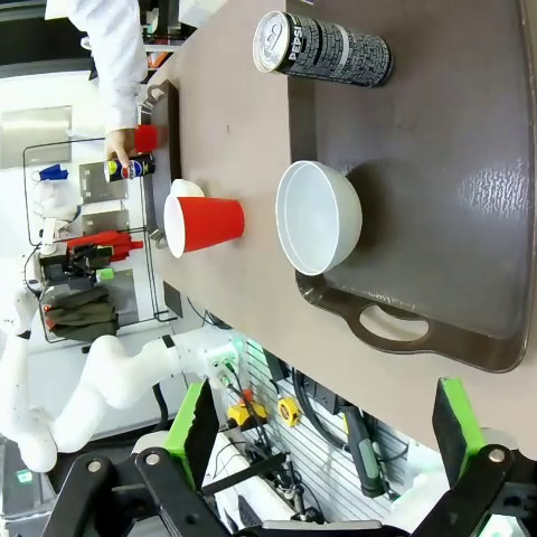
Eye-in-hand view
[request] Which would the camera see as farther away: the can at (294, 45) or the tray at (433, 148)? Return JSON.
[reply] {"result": "tray"}
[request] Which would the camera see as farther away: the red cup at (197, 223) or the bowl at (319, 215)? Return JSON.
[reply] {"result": "red cup"}
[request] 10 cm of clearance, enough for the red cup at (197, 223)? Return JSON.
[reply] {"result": true}
